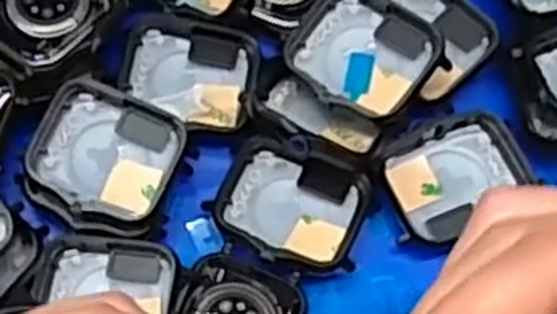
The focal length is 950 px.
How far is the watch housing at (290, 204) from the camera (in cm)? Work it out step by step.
Edge pixels: (223, 182), (359, 231)
Physical size ≈ 4.4 cm
Size in pixels = √((359 - 223)² + (231 - 182)²) = 145 px
Distance from the camera = focal length × physical size / size in pixels = 950 × 4.4 / 145 = 28.8 cm
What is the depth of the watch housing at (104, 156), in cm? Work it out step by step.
Edge pixels: (34, 132), (165, 195)
Physical size ≈ 4.3 cm
Size in pixels = √((165 - 34)² + (195 - 132)²) = 145 px
Distance from the camera = focal length × physical size / size in pixels = 950 × 4.3 / 145 = 28.2 cm
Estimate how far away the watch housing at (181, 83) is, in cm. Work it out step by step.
Edge pixels: (123, 63), (253, 90)
Physical size ≈ 4.1 cm
Size in pixels = √((253 - 123)² + (90 - 63)²) = 133 px
Distance from the camera = focal length × physical size / size in pixels = 950 × 4.1 / 133 = 29.3 cm
